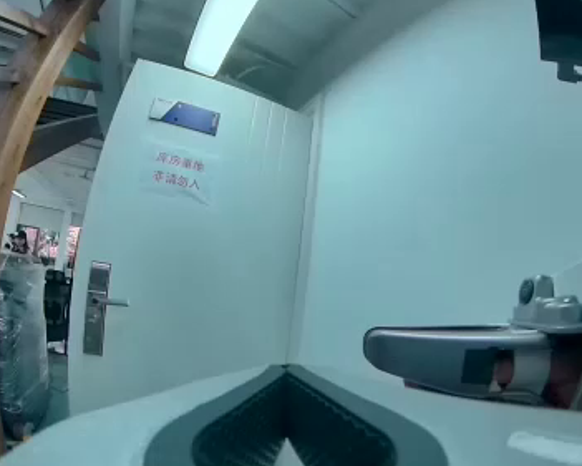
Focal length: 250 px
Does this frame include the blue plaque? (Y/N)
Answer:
Y
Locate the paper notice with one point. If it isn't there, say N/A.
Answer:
(178,171)
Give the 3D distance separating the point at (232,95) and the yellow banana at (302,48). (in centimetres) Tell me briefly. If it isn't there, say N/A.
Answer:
N/A
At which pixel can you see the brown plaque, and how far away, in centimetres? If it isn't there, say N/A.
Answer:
N/A
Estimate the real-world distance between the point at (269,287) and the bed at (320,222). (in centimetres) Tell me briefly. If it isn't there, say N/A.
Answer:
N/A
